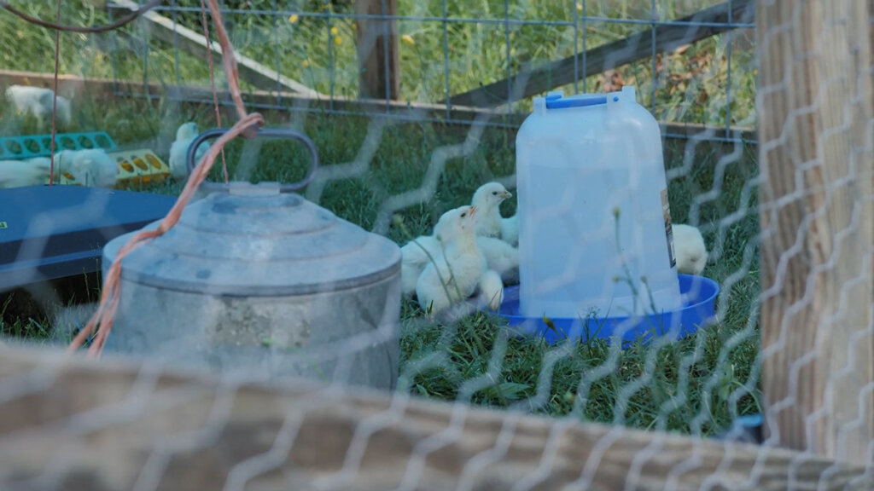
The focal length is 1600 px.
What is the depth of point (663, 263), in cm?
216.8
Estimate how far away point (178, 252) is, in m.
1.573
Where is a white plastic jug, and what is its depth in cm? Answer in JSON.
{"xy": [585, 207], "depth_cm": 213.2}
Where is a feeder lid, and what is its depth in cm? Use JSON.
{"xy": [258, 248], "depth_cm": 156.7}
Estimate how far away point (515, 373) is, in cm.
201.6
